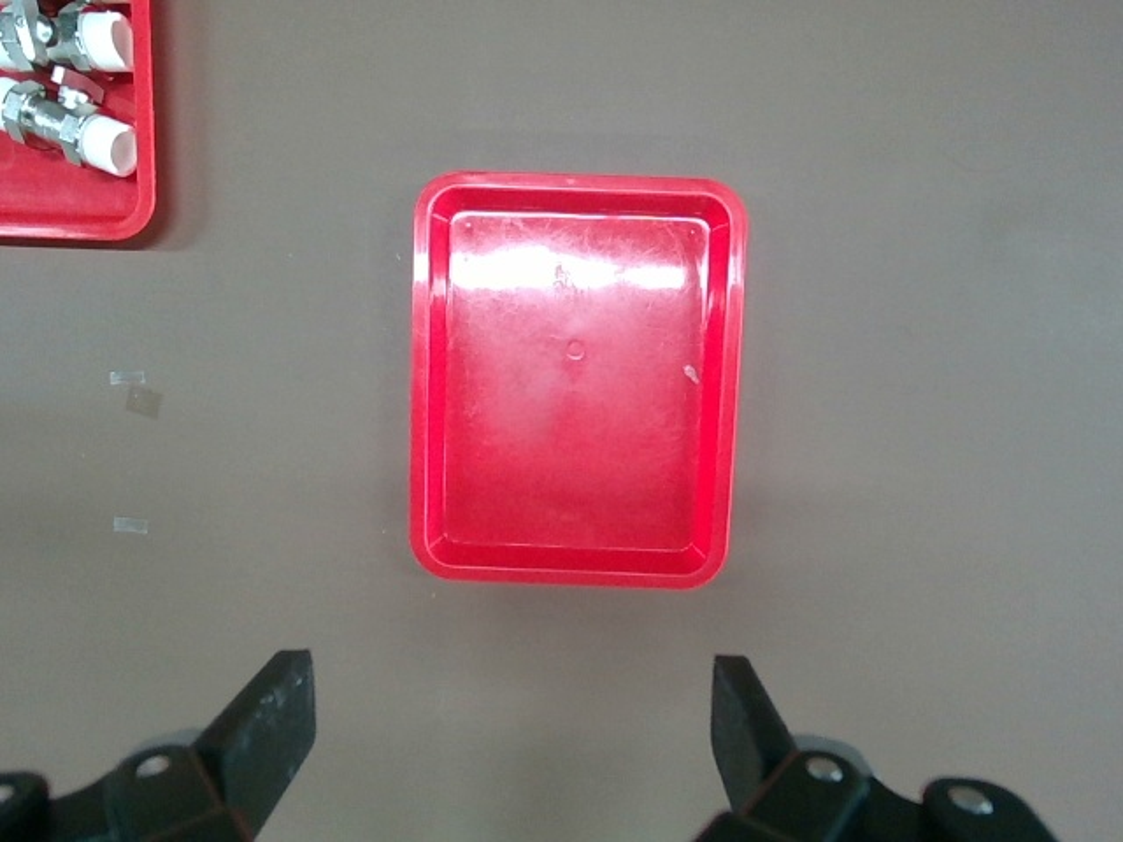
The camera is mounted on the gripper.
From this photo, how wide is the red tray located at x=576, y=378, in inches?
I'd estimate 10.3in.
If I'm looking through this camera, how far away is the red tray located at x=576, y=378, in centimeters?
The camera is 57.6cm from the red tray located at x=576, y=378.
